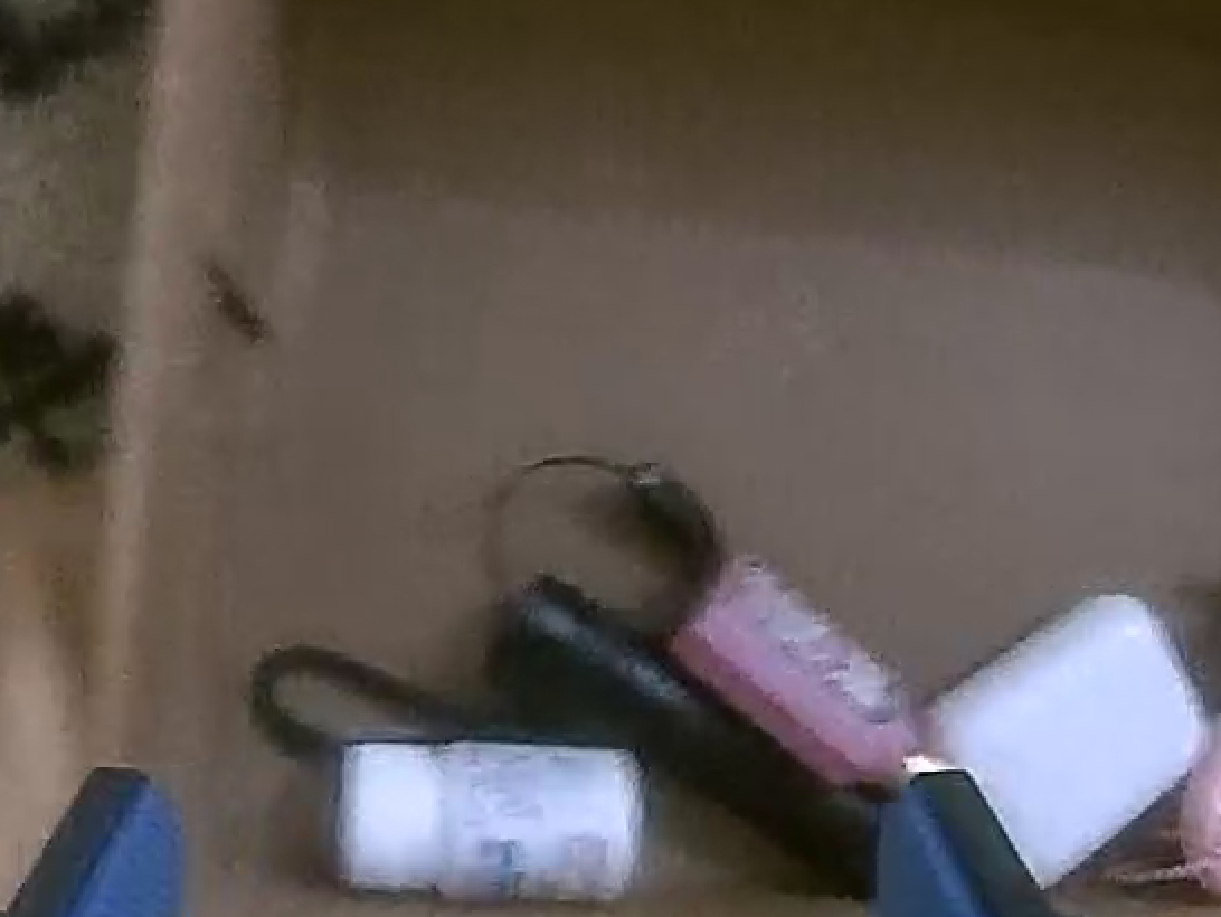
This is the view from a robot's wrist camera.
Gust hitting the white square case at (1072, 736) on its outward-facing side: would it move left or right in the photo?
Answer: Left.
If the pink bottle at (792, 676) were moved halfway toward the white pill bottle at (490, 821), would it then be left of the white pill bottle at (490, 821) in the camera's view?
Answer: No.
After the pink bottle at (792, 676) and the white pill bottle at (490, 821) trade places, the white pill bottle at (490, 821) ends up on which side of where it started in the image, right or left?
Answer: Right.
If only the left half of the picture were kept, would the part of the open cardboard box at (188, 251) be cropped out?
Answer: No.
